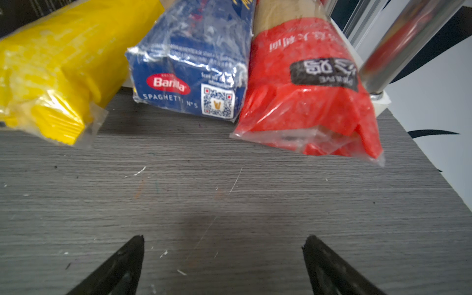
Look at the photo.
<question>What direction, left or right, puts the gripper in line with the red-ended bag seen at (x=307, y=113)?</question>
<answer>right</answer>
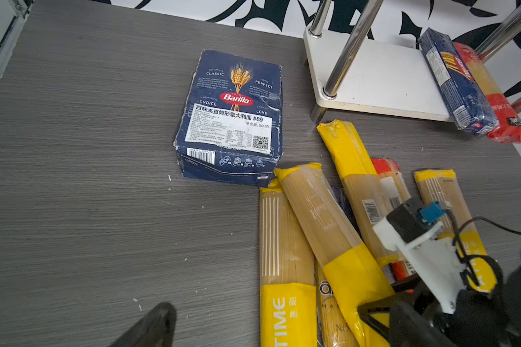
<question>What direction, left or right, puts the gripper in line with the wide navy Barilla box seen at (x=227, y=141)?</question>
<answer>left</answer>
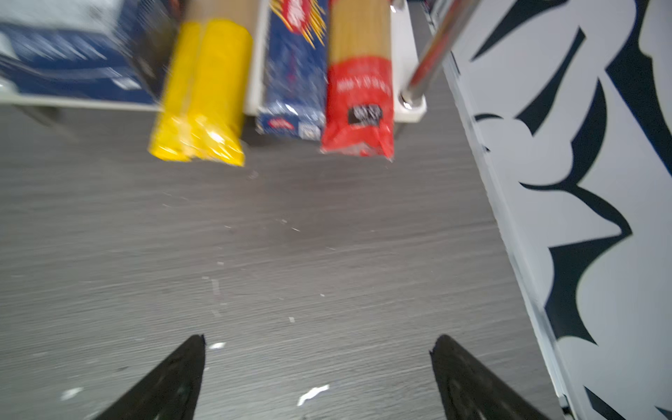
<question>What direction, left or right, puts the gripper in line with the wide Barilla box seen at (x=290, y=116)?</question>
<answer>left</answer>
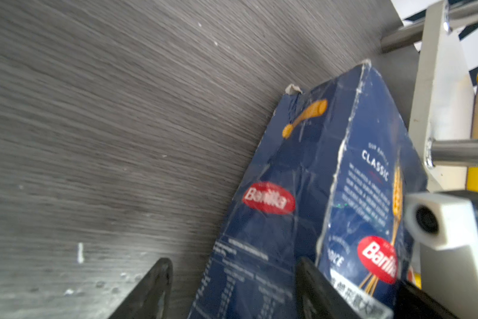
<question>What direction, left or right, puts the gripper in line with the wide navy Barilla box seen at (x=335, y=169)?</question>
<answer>right</answer>
